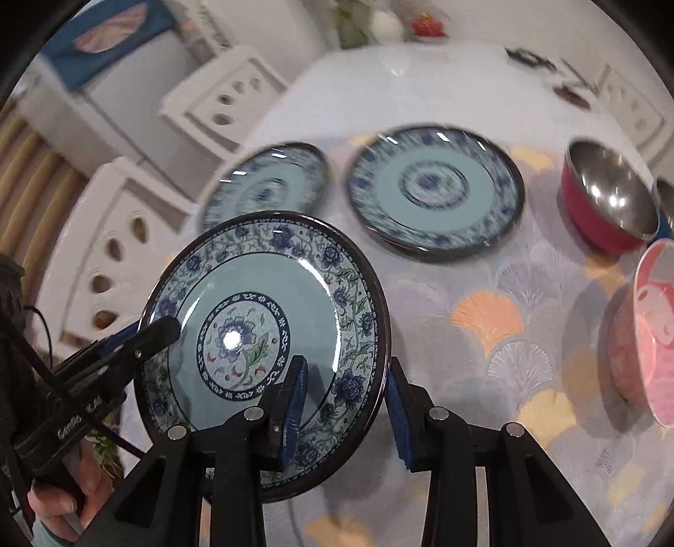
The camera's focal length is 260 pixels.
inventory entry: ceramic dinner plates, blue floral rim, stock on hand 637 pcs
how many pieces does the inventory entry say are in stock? 637 pcs
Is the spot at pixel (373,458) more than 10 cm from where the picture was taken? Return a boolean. True
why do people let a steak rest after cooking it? resting helps the meat hold onto its juices when you cut it.
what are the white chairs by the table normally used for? they're for sitting on, like when you eat at the table.
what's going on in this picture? a gripper is holding a blue floral plate over a dining table set with more plates and some bowls, with white chairs around it.
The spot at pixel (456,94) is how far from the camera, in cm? 29.1 cm.
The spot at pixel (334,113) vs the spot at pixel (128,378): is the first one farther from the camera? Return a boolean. True
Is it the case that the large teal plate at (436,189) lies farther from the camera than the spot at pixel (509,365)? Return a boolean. True
